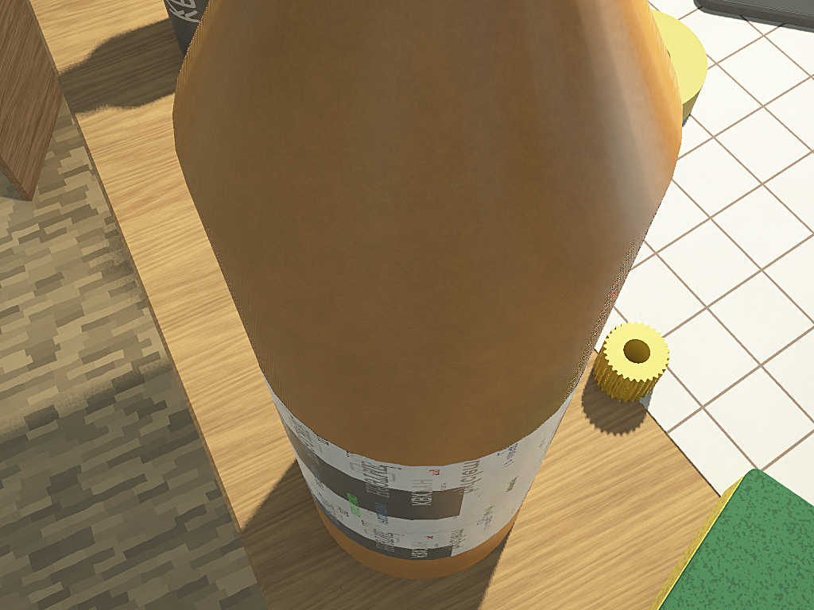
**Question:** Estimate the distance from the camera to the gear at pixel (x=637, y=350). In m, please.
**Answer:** 0.368 m

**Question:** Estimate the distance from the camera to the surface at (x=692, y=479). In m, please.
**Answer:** 0.358 m

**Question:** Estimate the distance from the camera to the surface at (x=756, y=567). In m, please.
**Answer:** 0.310 m

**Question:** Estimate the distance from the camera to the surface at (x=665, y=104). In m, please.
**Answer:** 0.139 m

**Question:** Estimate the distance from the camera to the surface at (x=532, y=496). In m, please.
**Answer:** 0.355 m

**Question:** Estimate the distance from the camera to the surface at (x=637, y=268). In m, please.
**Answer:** 0.401 m

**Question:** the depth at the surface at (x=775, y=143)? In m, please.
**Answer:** 0.432 m

